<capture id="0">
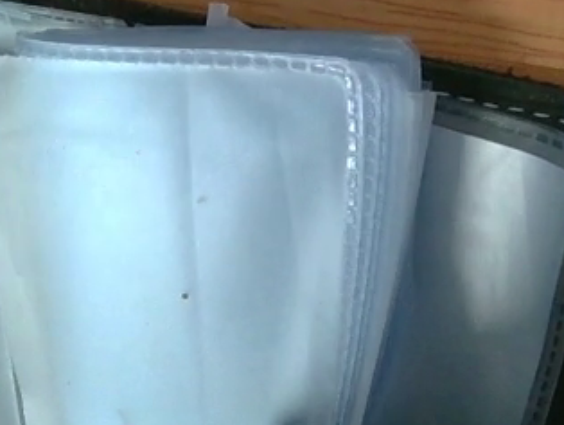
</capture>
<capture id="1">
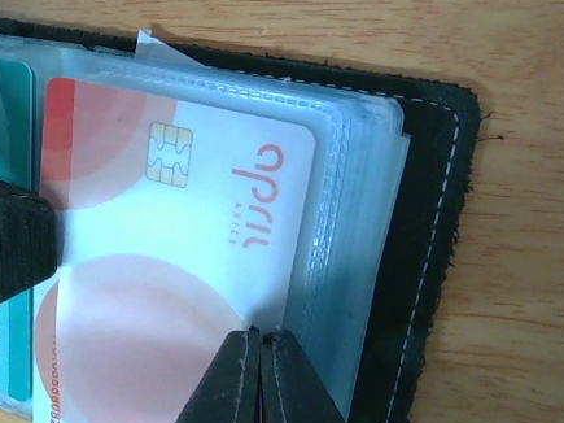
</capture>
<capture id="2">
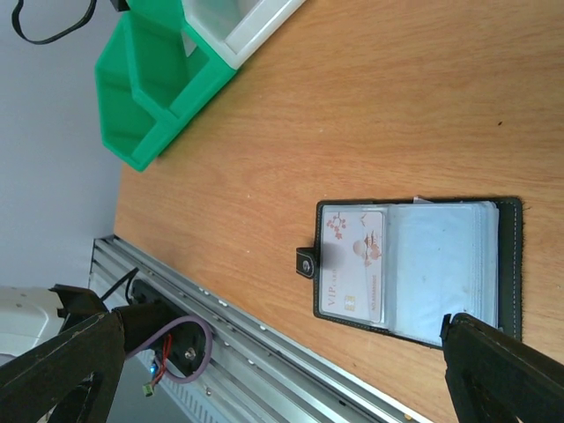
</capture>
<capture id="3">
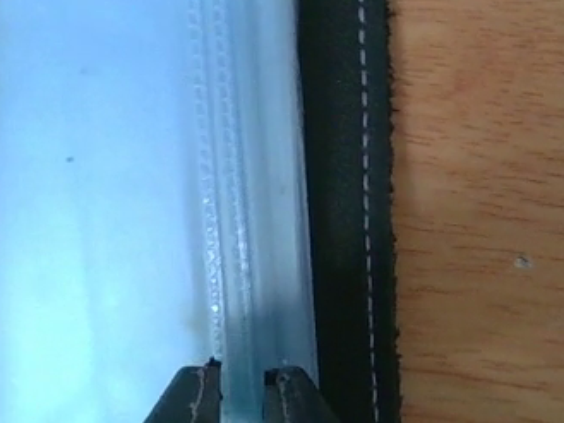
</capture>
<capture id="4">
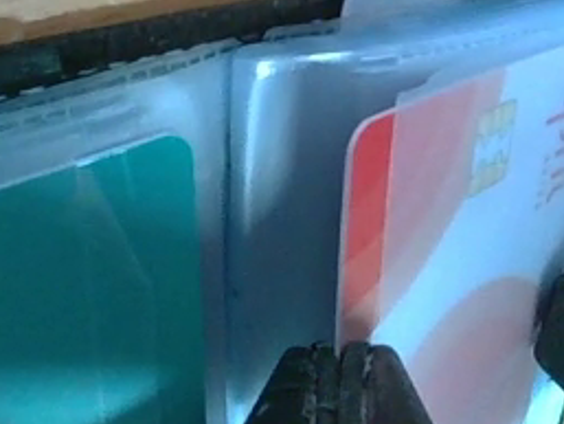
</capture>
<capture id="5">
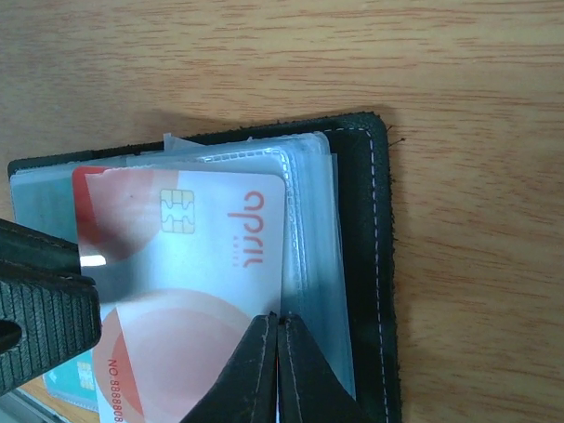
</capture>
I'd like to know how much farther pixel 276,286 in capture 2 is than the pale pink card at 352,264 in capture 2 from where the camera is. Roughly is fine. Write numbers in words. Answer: Seven centimetres.
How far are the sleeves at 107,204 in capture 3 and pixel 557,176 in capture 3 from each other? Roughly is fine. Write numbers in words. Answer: Six centimetres.
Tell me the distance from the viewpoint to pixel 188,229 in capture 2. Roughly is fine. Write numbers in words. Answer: Forty-seven centimetres.
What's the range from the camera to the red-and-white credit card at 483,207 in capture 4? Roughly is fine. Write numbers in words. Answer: Eleven centimetres.
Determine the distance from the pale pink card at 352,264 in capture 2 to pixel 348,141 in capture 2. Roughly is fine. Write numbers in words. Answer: Eleven centimetres.
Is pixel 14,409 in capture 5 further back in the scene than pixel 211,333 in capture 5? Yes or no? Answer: Yes.
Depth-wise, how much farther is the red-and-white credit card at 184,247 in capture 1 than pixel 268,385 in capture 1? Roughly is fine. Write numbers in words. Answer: Two centimetres.
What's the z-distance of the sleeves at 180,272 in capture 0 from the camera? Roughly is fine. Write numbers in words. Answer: Nine centimetres.
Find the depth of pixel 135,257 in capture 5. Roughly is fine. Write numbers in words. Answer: Ten centimetres.
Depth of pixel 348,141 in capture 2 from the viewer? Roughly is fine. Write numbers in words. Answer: Thirty centimetres.
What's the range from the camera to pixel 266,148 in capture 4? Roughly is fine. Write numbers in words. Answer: Nine centimetres.
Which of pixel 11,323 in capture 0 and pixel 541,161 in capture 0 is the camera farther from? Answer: Pixel 11,323 in capture 0.
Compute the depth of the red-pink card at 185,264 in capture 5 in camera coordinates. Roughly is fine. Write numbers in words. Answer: Nine centimetres.
